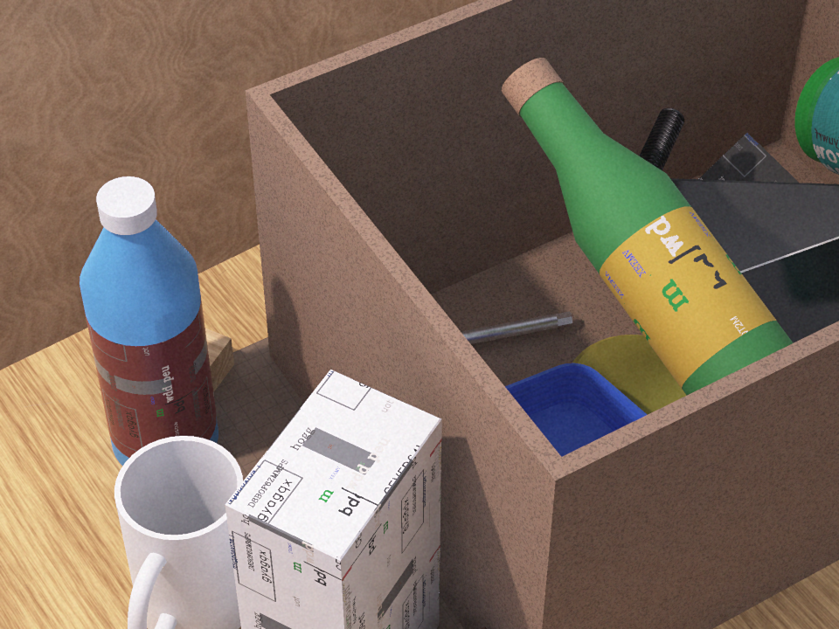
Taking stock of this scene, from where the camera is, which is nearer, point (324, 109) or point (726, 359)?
point (726, 359)

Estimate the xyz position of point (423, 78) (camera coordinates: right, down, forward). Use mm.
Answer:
(2, -133, 1064)

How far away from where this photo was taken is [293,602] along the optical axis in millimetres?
905

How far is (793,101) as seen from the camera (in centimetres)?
126.7

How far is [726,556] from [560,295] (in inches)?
10.41

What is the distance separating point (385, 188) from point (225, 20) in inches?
20.49

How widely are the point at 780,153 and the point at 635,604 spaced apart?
1.421 ft

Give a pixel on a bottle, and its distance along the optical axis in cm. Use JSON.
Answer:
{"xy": [646, 241], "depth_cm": 96.9}

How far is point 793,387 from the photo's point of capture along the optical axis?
901mm

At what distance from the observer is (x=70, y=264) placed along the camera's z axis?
1659mm

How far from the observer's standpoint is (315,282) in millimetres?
1034

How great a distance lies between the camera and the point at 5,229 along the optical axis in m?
1.585

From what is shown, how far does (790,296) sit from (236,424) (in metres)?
0.339

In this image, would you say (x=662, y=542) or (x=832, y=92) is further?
(x=832, y=92)

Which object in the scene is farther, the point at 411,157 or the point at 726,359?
the point at 411,157

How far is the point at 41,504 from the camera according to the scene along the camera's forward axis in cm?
110.1

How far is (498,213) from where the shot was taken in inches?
46.69

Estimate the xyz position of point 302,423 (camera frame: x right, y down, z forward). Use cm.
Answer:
(-5.6, 5.2, 90.5)
